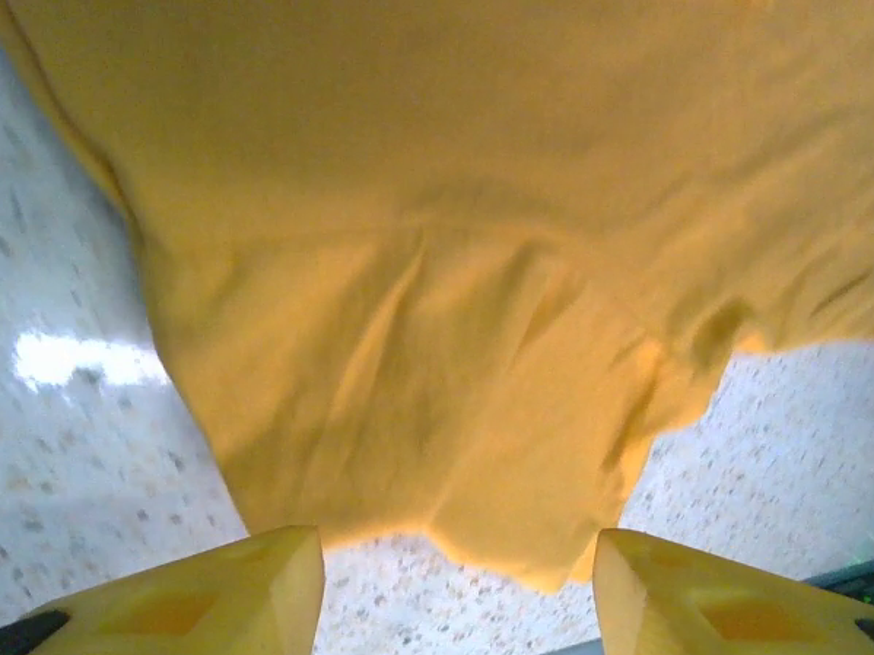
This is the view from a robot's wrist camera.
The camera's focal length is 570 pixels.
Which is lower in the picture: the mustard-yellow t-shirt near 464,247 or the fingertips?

the fingertips

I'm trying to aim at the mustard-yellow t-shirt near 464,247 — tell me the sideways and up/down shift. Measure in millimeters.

1 millimetre right, then 28 millimetres up

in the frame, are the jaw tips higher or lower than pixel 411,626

higher

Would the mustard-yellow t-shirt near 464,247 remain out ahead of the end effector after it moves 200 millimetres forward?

no

